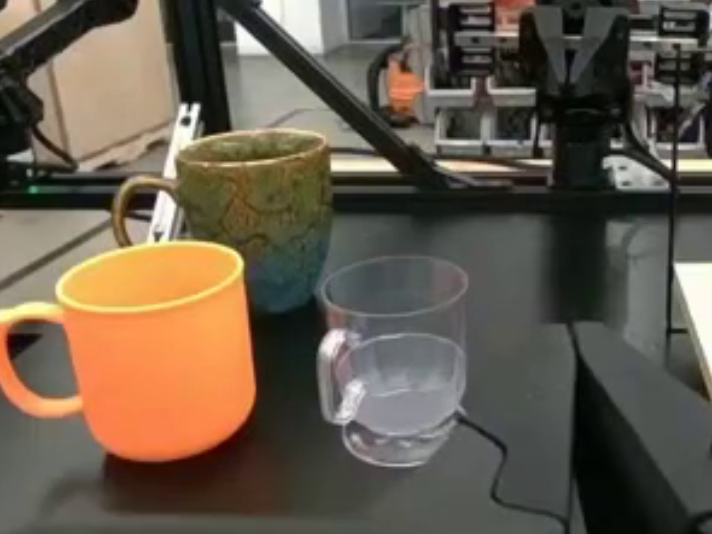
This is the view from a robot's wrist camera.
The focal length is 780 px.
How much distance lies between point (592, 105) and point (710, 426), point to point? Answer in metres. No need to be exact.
0.66 metres
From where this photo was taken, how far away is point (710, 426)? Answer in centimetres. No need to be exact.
7 centimetres
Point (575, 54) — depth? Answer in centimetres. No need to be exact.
51 centimetres
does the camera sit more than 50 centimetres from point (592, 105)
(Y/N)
Y
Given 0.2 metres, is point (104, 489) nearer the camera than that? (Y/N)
N
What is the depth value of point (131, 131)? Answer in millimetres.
3867 millimetres
